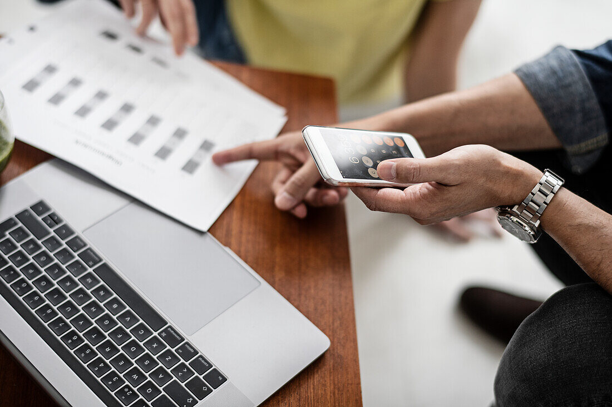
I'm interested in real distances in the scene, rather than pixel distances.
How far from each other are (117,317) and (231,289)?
108 millimetres

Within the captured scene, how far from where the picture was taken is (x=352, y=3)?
2.59 ft

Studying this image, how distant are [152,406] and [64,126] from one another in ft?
1.10

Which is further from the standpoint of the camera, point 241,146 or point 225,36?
point 225,36

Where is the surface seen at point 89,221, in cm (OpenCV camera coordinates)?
(-22, 2, 47)

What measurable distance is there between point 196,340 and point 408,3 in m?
0.65

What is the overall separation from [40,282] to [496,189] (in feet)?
1.43

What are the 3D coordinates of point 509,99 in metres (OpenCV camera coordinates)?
(0.26, -0.13, 0.58)

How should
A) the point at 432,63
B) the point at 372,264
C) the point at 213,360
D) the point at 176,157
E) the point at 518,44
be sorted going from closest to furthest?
the point at 213,360 → the point at 176,157 → the point at 432,63 → the point at 372,264 → the point at 518,44

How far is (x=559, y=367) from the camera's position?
383mm

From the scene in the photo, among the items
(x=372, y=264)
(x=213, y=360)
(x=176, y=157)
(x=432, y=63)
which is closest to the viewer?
(x=213, y=360)

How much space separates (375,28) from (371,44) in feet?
0.15

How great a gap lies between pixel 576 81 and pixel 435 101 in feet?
0.55

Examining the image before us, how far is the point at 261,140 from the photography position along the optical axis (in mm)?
599

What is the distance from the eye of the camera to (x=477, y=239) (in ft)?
3.77

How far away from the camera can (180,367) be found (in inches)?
15.7

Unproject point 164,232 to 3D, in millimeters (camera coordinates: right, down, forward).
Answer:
(-151, 31, 484)

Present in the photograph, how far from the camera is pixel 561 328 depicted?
40 centimetres

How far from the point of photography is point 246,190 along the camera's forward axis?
55cm

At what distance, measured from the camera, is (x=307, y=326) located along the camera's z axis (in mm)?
452

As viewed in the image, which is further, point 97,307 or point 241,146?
point 241,146

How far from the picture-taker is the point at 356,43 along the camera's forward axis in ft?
2.90

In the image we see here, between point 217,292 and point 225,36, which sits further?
point 225,36
